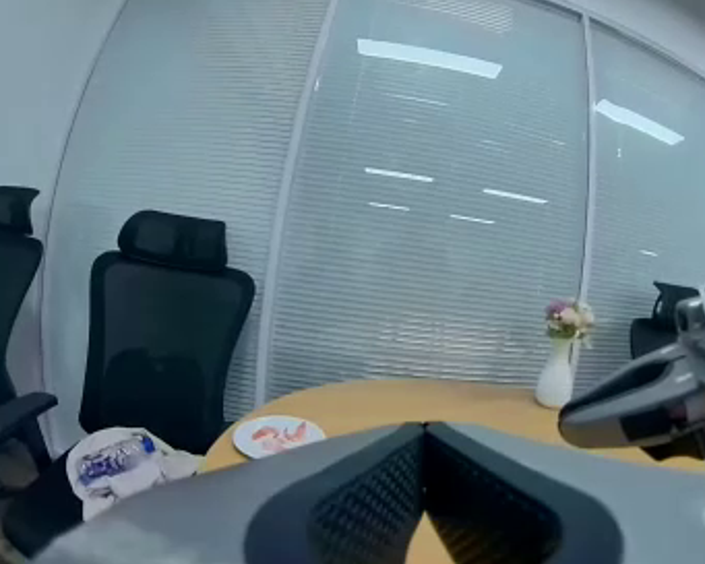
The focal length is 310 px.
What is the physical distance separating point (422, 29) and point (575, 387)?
147.7cm

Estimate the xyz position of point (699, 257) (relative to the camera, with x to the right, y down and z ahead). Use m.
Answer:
(1.528, -0.085, 0.869)

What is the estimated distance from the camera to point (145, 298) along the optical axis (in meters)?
0.882

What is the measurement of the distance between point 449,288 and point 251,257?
2.145ft

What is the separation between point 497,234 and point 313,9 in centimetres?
111.5

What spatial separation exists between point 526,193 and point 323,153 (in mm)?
708

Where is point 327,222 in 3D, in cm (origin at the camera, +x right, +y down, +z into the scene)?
(-8.2, -19.2, 99.9)

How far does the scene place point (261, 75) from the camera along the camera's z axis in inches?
39.06

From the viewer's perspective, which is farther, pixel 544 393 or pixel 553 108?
pixel 553 108

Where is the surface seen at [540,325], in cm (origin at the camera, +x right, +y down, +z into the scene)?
(64.2, 16.0, 94.8)

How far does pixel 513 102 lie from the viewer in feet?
3.030

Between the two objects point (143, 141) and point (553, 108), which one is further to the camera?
point (143, 141)

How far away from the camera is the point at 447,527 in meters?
0.090

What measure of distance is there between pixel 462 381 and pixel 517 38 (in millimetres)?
1334

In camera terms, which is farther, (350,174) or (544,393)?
(350,174)

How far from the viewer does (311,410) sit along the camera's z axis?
2.180ft

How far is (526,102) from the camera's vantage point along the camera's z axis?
36.18 inches

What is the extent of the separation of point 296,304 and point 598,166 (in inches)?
47.85

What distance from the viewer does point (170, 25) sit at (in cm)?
101.3

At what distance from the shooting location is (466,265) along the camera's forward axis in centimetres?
96.4

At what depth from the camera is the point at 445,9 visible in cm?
93.2
